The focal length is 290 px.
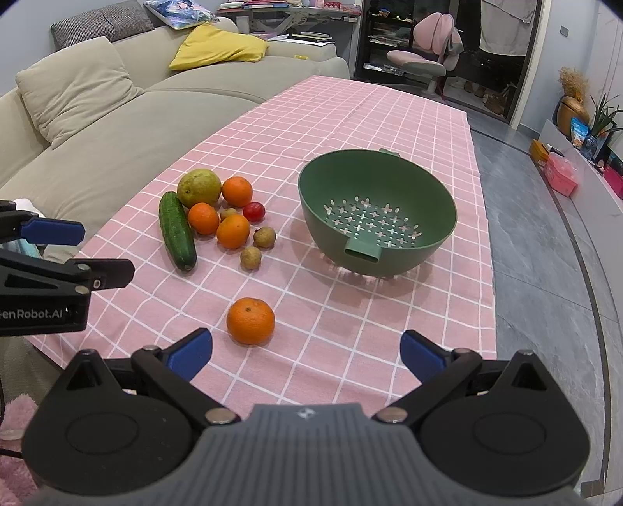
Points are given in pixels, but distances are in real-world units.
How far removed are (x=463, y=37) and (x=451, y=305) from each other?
352.9 cm

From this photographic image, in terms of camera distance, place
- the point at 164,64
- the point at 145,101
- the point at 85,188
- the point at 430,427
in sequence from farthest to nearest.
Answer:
the point at 164,64
the point at 145,101
the point at 85,188
the point at 430,427

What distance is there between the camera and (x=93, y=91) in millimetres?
641

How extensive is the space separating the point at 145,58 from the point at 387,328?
4.549 feet

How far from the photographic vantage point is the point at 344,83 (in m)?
0.915

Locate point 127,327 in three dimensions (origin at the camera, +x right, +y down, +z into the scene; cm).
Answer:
(-20.1, 7.1, 27.6)

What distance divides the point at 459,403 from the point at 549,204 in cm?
190.0

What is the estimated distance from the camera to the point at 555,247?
3.322 feet

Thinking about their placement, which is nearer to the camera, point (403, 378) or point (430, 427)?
point (430, 427)

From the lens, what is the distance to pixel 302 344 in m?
0.285

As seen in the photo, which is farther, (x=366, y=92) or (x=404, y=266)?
(x=366, y=92)

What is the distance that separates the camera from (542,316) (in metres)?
0.773

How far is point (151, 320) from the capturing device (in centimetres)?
28.6

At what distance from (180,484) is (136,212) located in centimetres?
46.4

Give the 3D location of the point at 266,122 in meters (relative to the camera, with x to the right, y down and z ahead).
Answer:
(-0.098, -0.332, 0.627)

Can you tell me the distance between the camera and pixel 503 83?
2408 mm

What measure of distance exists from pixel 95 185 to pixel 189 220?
11.80 inches

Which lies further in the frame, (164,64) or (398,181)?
(164,64)

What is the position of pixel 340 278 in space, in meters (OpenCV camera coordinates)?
(0.038, 0.016, 0.341)

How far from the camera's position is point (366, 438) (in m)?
0.049

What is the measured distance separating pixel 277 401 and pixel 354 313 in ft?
0.412

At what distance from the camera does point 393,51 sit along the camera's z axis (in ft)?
5.802

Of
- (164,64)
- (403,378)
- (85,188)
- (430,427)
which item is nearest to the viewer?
(430,427)
